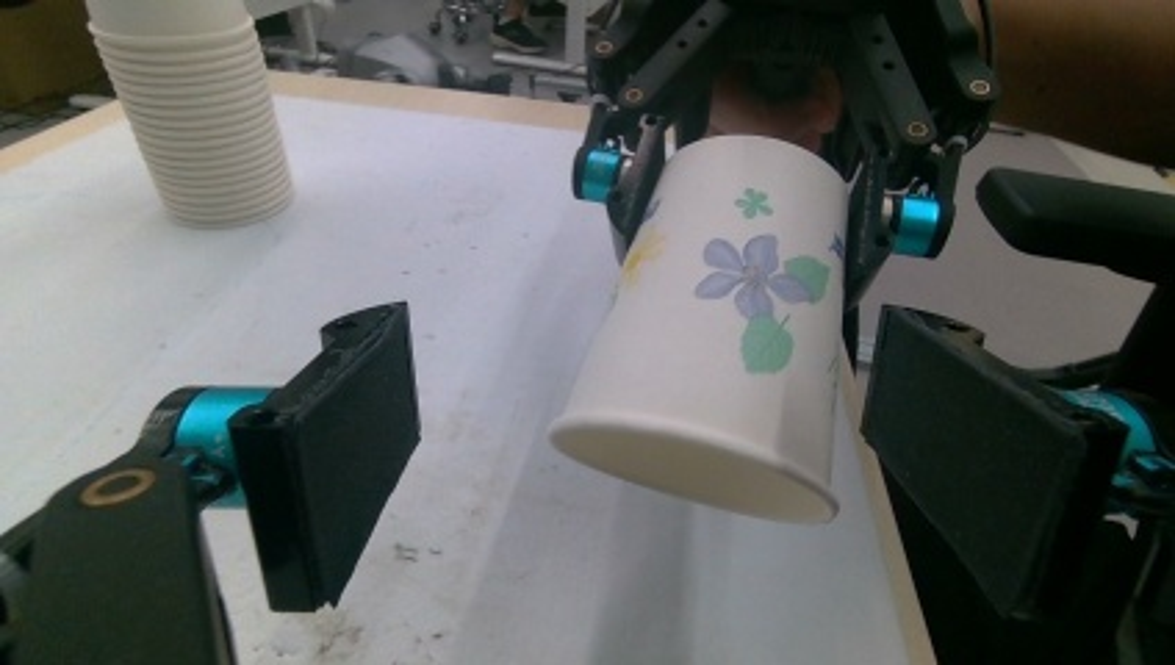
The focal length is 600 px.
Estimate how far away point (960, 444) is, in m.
0.080
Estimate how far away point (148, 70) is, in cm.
28.9
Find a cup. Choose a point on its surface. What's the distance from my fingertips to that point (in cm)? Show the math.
Where the fingertips would meet: pixel (638, 372), depth ~ 11.4 cm
Cup: pixel (696, 417), depth ~ 11.1 cm
Ahead = object depth - fingertip depth = 11.1 - 11.4 = -0.3 cm
Right of the fingertips ~ 1.1 cm
Down from the fingertips ~ 0.8 cm
Total distance = sqrt(ahead**2 + right**2 + down**2) = sqrt((-0.3)**2 + 1.1**2 + 0.8**2) = 1.4 cm
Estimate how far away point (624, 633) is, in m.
0.185
